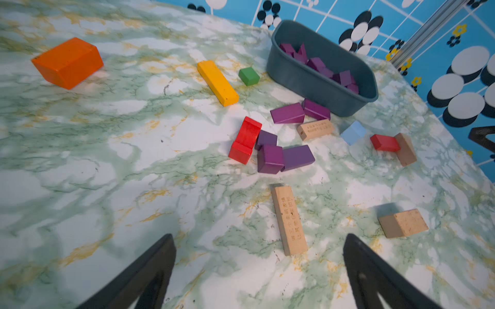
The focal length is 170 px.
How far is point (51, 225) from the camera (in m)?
0.158
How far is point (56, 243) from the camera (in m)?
0.154
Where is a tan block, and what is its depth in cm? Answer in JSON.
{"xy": [294, 243], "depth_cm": 20.4}
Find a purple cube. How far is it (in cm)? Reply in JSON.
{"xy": [270, 153], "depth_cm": 24.1}
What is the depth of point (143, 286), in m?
0.072
